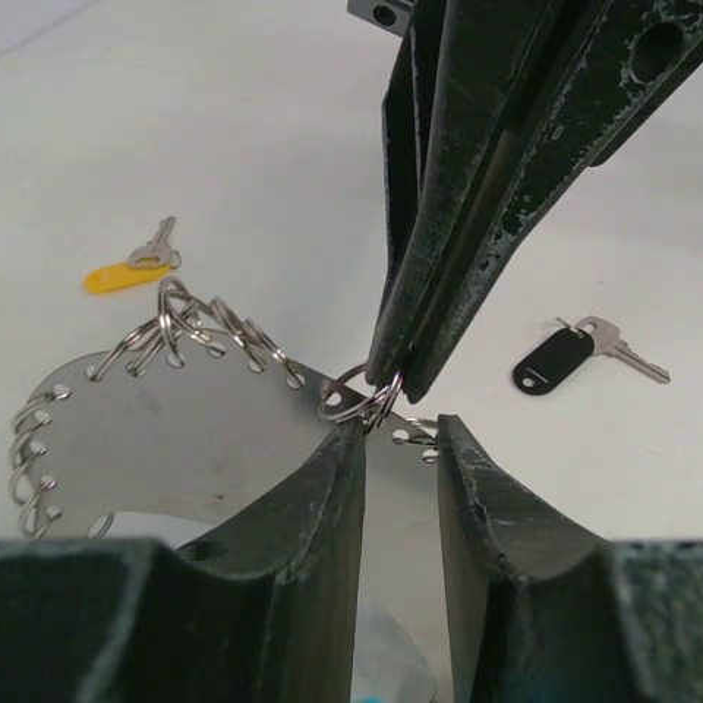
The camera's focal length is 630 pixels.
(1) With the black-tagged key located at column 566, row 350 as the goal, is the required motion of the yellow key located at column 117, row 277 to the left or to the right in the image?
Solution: right
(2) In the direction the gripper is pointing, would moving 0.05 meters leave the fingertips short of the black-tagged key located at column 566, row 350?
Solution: yep
